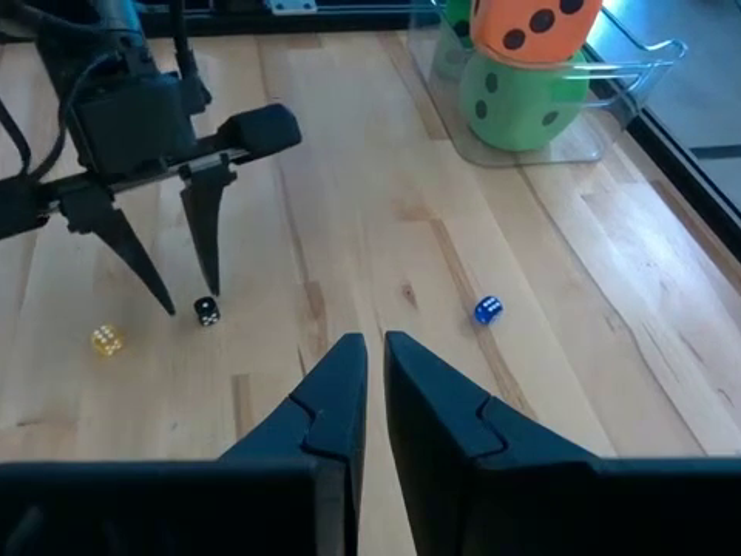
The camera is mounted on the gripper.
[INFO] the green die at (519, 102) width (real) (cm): 10.2
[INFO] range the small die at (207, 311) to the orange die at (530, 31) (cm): 31.0
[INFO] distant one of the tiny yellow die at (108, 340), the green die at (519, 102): green die
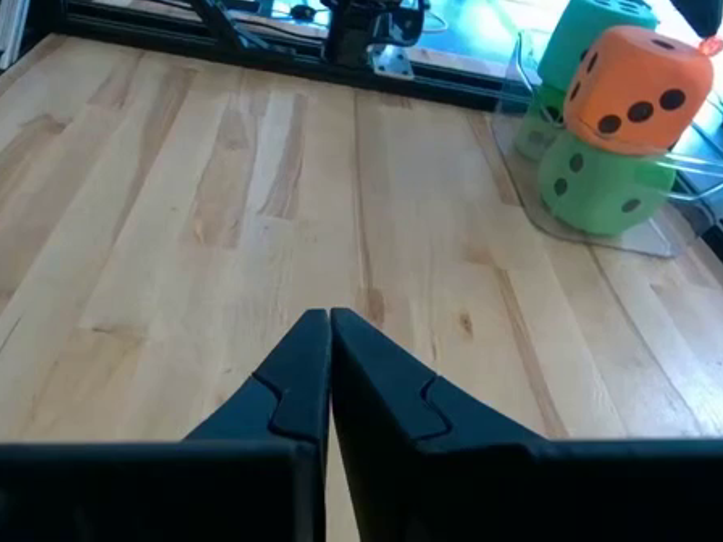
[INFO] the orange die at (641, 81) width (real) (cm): 9.6
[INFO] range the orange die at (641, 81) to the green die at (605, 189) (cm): 9.4
